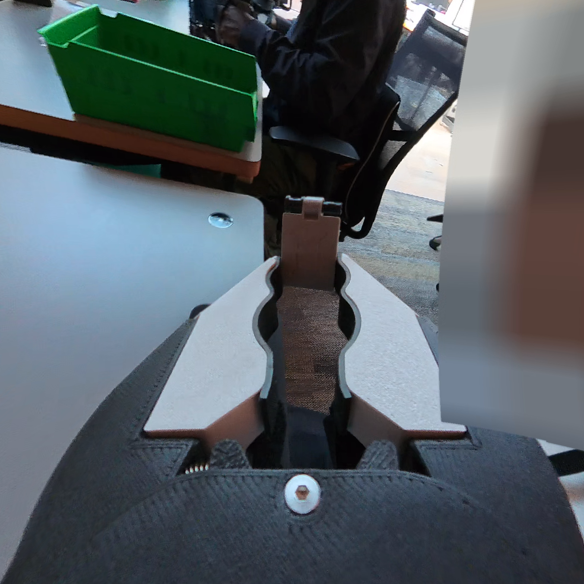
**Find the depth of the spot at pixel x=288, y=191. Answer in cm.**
93.2 cm.

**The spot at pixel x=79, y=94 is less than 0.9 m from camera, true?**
Yes.

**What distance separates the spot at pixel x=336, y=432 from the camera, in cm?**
37.0 cm.

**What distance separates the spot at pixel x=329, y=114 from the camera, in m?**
0.718 m.

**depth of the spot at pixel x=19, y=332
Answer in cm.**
29.0 cm.

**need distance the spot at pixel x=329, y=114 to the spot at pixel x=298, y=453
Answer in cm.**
72.6 cm.

